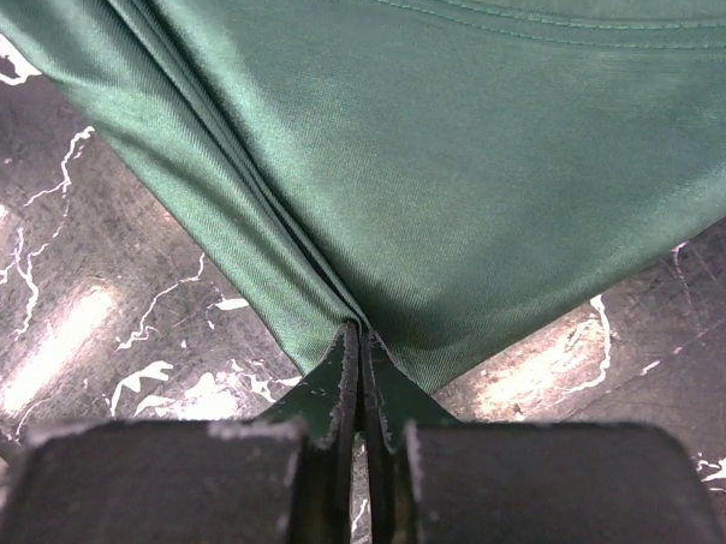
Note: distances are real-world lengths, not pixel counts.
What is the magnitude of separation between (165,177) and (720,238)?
16.2 centimetres

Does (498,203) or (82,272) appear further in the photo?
(82,272)

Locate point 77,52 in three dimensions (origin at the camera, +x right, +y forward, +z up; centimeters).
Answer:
(-8.2, 13.5, 6.3)

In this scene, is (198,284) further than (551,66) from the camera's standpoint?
Yes

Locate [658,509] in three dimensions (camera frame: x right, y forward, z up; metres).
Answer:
(0.019, 0.029, -0.015)

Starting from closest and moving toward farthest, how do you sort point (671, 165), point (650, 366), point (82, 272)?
point (671, 165) < point (650, 366) < point (82, 272)

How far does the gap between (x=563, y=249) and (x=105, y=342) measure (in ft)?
0.527

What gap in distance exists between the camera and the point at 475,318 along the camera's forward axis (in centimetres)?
14.2

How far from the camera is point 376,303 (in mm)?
146

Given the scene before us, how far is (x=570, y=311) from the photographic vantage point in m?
0.143

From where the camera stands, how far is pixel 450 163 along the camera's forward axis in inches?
5.18

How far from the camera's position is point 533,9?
12.0cm

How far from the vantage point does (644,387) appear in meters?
0.145

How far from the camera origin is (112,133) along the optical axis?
0.470 ft

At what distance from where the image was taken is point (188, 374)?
171 millimetres

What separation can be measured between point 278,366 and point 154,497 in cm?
13.6

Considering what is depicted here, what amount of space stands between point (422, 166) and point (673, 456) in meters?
0.110
